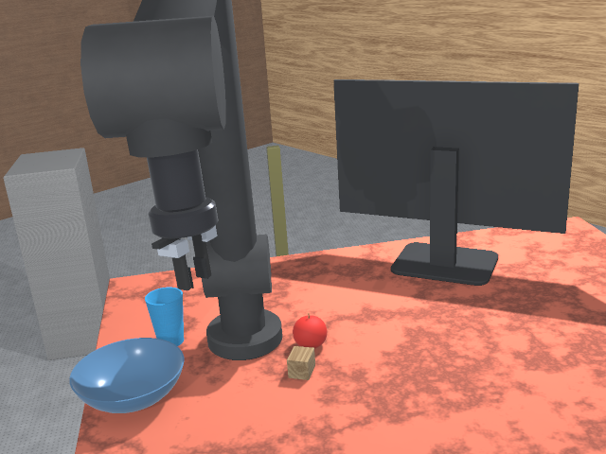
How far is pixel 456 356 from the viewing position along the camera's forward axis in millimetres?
1225

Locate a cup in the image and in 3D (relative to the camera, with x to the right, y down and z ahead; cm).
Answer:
(167, 314), at (-25.4, 16.4, 127.6)

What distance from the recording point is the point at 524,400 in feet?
3.600

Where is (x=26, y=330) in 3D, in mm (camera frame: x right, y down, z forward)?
(-1249, 468, 3080)

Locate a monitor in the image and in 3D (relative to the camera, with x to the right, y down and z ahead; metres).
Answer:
[455, 163], at (0.322, -0.134, 1.436)

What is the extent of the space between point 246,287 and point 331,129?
13.278 ft

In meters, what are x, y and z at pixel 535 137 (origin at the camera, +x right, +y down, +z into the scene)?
(0.468, -0.180, 1.375)

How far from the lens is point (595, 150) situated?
11.902 ft

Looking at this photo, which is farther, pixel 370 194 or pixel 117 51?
pixel 370 194

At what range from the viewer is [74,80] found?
4532 millimetres

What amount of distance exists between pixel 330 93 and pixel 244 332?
3.981 meters

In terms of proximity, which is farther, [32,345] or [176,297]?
[32,345]

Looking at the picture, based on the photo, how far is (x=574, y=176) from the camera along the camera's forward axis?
3.763 m

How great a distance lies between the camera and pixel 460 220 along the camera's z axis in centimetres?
150.9

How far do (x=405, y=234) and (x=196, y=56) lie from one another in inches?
128.40

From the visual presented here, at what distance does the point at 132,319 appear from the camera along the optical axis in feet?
4.684

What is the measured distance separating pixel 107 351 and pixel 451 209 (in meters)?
0.764

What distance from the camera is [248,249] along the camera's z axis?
3.963 ft

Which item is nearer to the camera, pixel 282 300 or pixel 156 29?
pixel 156 29
